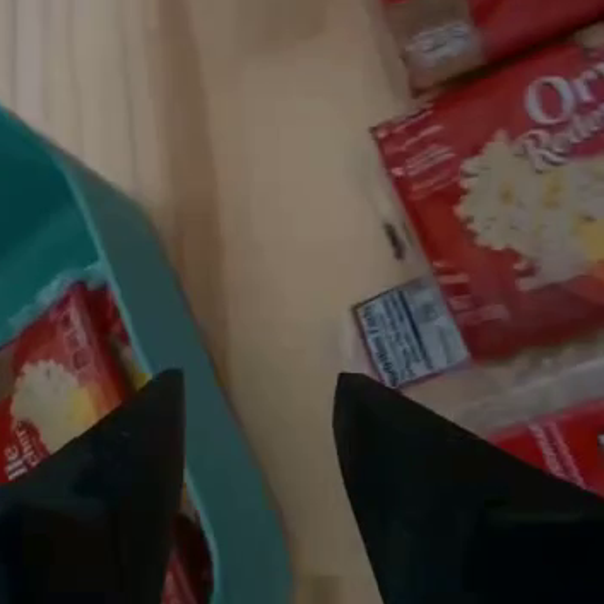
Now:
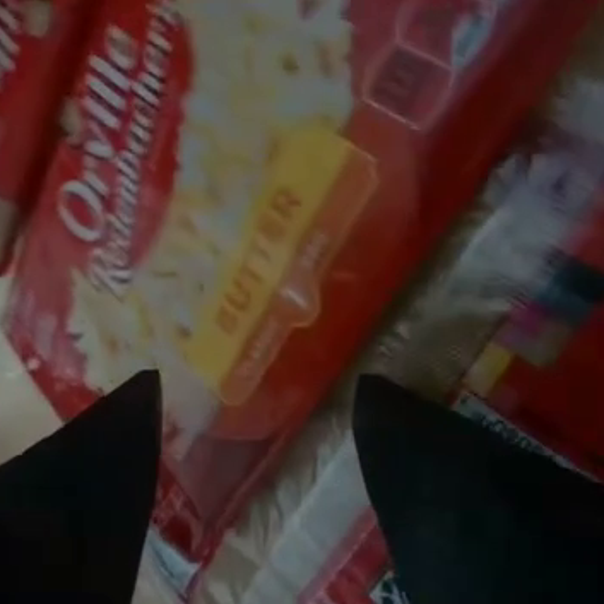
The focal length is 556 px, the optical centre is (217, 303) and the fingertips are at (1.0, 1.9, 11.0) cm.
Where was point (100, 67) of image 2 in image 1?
out of view
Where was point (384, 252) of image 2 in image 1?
out of view
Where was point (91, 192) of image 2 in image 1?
[571, 94]
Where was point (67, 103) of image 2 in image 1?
[601, 28]
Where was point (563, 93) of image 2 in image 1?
out of view
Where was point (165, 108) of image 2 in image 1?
out of view
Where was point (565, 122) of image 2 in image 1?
out of view
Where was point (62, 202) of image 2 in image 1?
[534, 86]
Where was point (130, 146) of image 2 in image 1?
out of view
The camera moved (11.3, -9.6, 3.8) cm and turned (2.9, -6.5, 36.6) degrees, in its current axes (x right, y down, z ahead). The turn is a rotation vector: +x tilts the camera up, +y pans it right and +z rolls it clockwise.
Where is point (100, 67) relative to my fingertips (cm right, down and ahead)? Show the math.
In image 1: out of view, so can't triangulate
Depth ≈ 13.7 cm
Right of the camera = (x - centre x) * depth / focal length = (100 - 217) * 13.7 / 556 = -2.9 cm
Down from the camera = (y - centre y) * depth / focal length = (67 - 303) * 13.7 / 556 = -5.8 cm
Offset = (right, down, depth) - fingertips = (-2.9, -5.8, 13.7) - (1.0, 1.9, 11.0) = (-3.9, -7.7, 2.7) cm
Between the fingers? no
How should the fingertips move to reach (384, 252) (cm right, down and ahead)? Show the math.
In image 1: out of view, so can't triangulate
Depth ≈ 10.7 cm
Right of the camera = (x - centre x) * depth / focal length = (384 - 217) * 10.7 / 556 = 3.2 cm
Down from the camera = (y - centre y) * depth / focal length = (252 - 303) * 10.7 / 556 = -1.0 cm
Offset = (right, down, depth) - fingertips = (3.2, -1.0, 10.7) - (1.0, 1.9, 11.0) = (2.2, -2.9, -0.3) cm
Between the fingers? no
